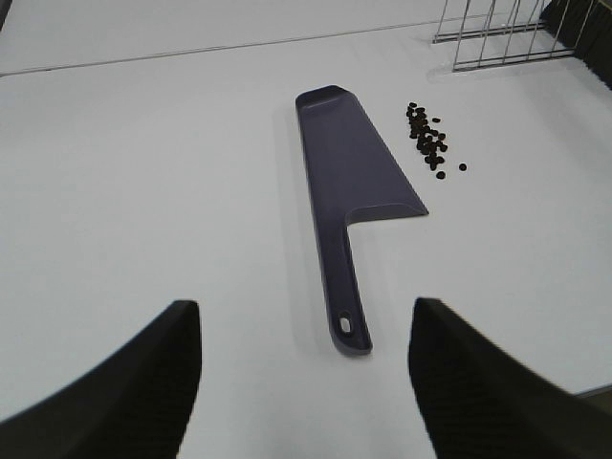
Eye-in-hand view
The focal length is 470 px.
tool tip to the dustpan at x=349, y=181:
38.0 centimeters.
